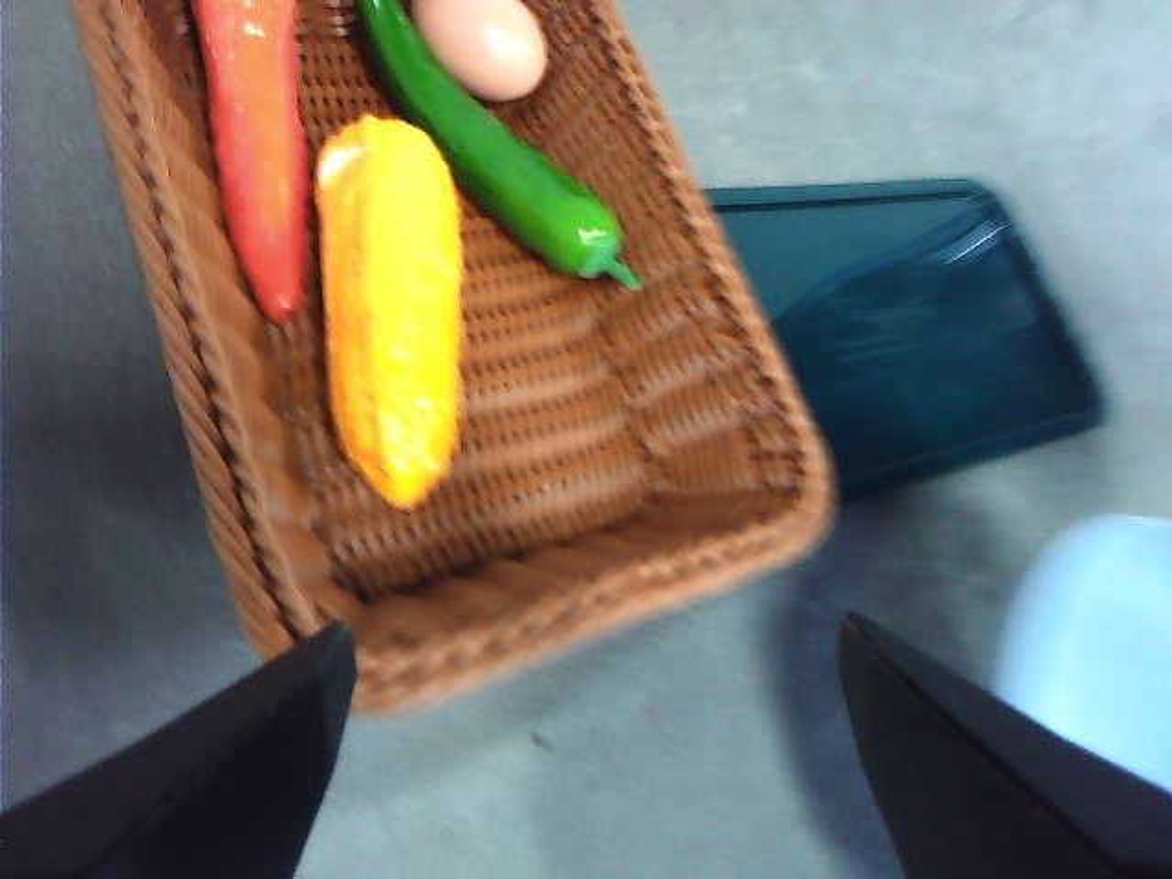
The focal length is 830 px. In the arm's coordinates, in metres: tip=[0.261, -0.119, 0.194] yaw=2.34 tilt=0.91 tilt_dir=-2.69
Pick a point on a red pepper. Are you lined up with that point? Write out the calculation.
Red pepper: at (246, 35)
Where the gripper would land if lowered vertically: (404, 778)
Error right in the image ≈ -0.088 m
Error up in the image ≈ 0.222 m
Image right, in the arm's axes = (cos(yaw), sin(yaw)) = (cos(2.34), sin(2.34)) = (-0.696, 0.718)
Image up, in the arm's axes = (-sin(yaw), cos(yaw)) = (-0.718, -0.696)
Move = error right × image right + error up × image up = -0.088 × (-0.696, 0.718) + 0.222 × (-0.718, -0.696) = (-0.098, -0.218) m
Goal = tip + move = (0.261, -0.119) + (-0.098, -0.218) = (0.163, -0.337) m
Length of the move = √((-0.098)² + (-0.218)²) = 0.239 m
Lined up (within 0.02 m)? 0.239 ≥ 0.02, so no
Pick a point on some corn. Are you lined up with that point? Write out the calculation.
Corn: at (389, 209)
Where the gripper would land if lowered vertically: (404, 778)
Error right in the image ≈ -0.035 m
Error up in the image ≈ 0.164 m
Image right, in the arm's axes = (cos(yaw), sin(yaw)) = (cos(2.34), sin(2.34)) = (-0.696, 0.718)
Image up, in the arm's axes = (-sin(yaw), cos(yaw)) = (-0.718, -0.696)
Move = error right × image right + error up × image up = -0.035 × (-0.696, 0.718) + 0.164 × (-0.718, -0.696) = (-0.093, -0.139) m
Goal = tip + move = (0.261, -0.119) + (-0.093, -0.139) = (0.168, -0.258) m
Length of the move = √((-0.093)² + (-0.139)²) = 0.167 m
Lined up (within 0.02 m)? 0.167 ≥ 0.02, so no
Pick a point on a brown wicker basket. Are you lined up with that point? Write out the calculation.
Brown wicker basket: at (641, 462)
Where the gripper would land if lowered vertically: (404, 778)
Error right in the image ≈ 0.078 m
Error up in the image ≈ 0.118 m
Image right, in the arm's axes = (cos(yaw), sin(yaw)) = (cos(2.34), sin(2.34)) = (-0.696, 0.718)
Image up, in the arm's axes = (-sin(yaw), cos(yaw)) = (-0.718, -0.696)
Move = error right × image right + error up × image up = 0.078 × (-0.696, 0.718) + 0.118 × (-0.718, -0.696) = (-0.139, -0.026) m
Goal = tip + move = (0.261, -0.119) + (-0.139, -0.026) = (0.122, -0.145) m
Length of the move = √((-0.139)² + (-0.026)²) = 0.141 m
Lined up (within 0.02 m)? 0.141 ≥ 0.02, so no
